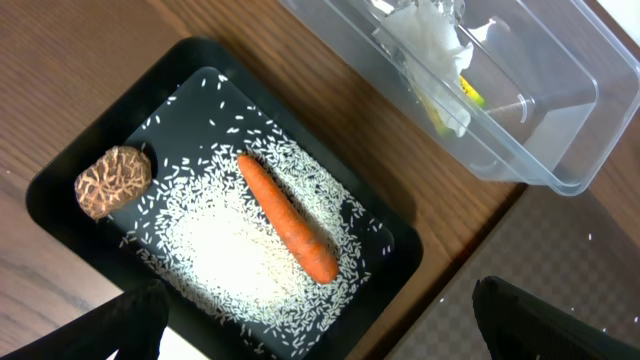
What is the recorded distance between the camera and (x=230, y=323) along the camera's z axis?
291 millimetres

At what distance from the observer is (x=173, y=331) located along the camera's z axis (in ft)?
0.834

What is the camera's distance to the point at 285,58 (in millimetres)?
307

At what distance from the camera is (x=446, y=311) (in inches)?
13.09

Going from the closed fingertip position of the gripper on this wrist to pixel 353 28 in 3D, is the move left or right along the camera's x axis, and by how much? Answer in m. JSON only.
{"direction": "right", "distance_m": 0.026}

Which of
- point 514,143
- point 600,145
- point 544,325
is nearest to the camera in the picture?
point 544,325

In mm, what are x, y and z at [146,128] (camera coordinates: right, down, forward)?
(-151, -45, 279)

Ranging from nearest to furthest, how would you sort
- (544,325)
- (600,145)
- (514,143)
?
(544,325)
(514,143)
(600,145)

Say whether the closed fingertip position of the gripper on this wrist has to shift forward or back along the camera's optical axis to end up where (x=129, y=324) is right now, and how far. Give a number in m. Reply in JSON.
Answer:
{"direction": "back", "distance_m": 0.019}

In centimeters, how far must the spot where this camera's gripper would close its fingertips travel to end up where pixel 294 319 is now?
23.0

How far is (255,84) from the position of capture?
0.272 meters

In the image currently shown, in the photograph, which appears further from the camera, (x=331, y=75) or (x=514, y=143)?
(x=331, y=75)

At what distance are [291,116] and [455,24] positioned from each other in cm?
17.6

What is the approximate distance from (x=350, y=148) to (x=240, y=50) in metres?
0.137

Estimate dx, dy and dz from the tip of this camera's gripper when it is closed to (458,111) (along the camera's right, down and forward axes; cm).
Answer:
(10.7, -8.8, 15.5)

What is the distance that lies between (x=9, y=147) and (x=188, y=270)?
17.4cm

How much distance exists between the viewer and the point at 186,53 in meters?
0.261

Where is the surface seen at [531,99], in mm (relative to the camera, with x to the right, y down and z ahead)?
(229, -89, 351)

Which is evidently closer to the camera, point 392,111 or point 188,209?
point 188,209

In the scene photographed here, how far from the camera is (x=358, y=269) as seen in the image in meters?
0.316

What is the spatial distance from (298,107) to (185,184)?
0.124 m

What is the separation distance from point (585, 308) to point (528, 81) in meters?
0.265

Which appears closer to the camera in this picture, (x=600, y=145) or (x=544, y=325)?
(x=544, y=325)

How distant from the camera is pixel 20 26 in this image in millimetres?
263

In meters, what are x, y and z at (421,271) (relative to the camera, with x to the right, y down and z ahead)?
(0.102, 0.093, 0.332)

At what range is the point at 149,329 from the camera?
3.36 inches

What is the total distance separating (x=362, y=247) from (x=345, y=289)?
43mm
